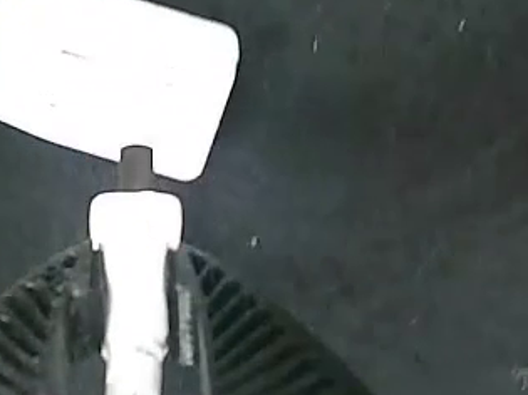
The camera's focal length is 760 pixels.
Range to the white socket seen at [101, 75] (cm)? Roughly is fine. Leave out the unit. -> 14
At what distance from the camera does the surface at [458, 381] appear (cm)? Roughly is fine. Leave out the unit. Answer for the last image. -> 22
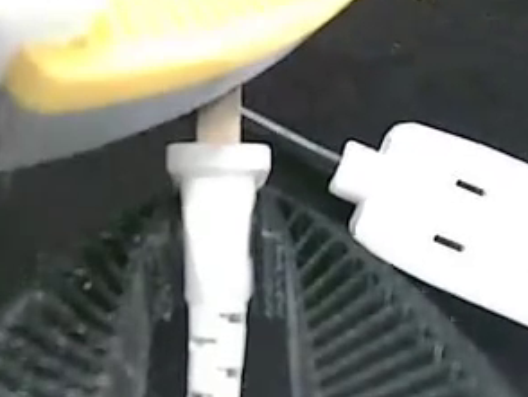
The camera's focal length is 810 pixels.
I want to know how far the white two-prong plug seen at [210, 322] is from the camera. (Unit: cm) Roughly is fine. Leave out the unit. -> 12
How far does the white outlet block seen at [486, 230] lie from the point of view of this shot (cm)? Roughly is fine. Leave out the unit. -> 16
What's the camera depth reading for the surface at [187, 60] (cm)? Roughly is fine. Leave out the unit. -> 9
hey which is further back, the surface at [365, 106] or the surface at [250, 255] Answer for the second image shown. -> surface at [365, 106]
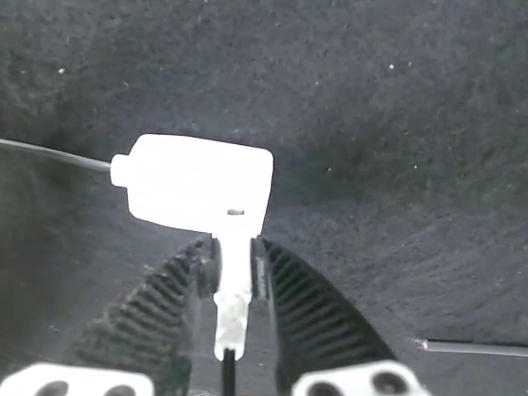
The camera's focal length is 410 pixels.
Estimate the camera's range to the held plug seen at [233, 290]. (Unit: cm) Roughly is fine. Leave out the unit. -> 12
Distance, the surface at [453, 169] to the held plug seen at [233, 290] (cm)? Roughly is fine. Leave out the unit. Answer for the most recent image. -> 9
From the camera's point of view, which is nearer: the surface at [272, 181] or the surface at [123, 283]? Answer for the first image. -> surface at [123, 283]
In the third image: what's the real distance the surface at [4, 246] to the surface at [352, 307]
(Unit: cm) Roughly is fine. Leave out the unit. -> 16
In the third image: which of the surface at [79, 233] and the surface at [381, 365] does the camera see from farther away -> surface at [79, 233]
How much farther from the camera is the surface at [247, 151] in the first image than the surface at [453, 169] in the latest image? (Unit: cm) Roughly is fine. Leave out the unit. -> 3
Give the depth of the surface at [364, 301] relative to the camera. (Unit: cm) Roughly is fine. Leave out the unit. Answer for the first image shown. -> 20
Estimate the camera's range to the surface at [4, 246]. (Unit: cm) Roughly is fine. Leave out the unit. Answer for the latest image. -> 19
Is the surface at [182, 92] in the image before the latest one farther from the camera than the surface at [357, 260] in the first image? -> nope
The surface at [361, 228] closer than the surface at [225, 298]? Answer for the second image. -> nope
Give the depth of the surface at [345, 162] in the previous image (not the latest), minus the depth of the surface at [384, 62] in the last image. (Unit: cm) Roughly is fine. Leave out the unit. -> 5
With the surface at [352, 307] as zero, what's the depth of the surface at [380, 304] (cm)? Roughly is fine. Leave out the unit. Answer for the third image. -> 10
